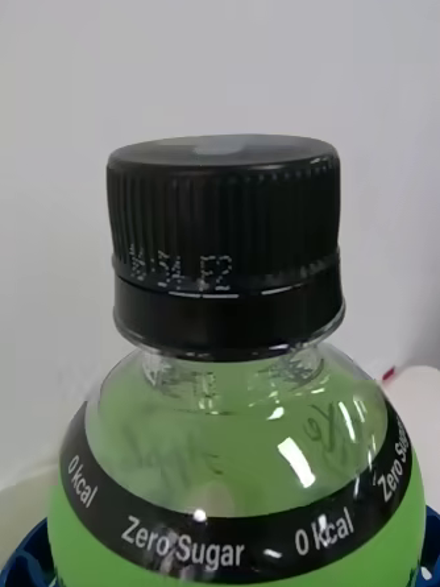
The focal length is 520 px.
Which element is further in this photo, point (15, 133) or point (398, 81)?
point (398, 81)

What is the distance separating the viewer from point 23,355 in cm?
37.9

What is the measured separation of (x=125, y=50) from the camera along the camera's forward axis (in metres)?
0.367

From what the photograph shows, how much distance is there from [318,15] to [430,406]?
612 mm

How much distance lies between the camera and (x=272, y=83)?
1.525 feet

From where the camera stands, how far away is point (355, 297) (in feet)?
2.272

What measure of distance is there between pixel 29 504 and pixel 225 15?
1.345 ft

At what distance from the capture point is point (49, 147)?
35.2 centimetres

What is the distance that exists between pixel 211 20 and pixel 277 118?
110mm

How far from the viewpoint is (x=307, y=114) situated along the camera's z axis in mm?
504

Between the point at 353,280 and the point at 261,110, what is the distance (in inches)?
11.32

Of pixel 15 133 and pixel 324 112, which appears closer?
pixel 15 133

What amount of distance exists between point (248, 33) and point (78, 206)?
0.200 meters

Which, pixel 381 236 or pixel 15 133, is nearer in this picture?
pixel 15 133

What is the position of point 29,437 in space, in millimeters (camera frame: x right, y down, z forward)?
(-147, 112, 403)

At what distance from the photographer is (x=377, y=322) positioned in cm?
76.3

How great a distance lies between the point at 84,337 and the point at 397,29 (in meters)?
0.449

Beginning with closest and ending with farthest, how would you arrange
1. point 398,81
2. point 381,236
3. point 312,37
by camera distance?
1. point 312,37
2. point 398,81
3. point 381,236

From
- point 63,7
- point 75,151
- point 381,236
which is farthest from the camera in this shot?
point 381,236

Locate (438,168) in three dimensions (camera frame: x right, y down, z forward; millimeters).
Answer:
(306, -175, 718)

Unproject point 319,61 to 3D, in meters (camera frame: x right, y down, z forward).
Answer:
(0.094, -0.217, 0.490)

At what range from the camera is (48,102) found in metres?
0.343

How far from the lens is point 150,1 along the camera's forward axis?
0.366m
